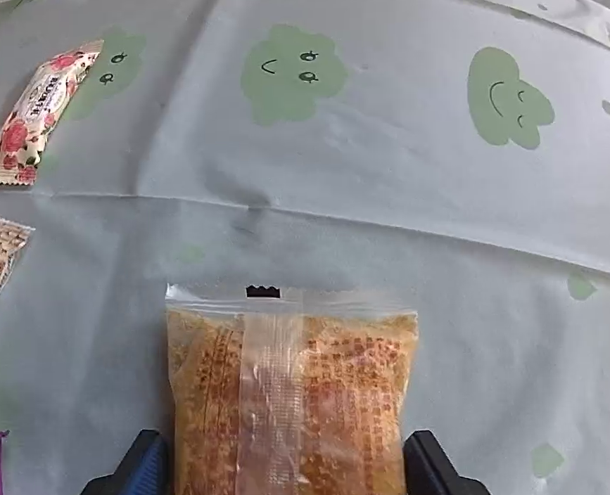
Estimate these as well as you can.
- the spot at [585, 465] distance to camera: 10.8 cm
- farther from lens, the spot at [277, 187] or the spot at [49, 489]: the spot at [277, 187]
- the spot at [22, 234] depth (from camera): 13.7 cm
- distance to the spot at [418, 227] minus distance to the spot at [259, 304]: 2.1 cm
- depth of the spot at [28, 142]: 15.1 cm
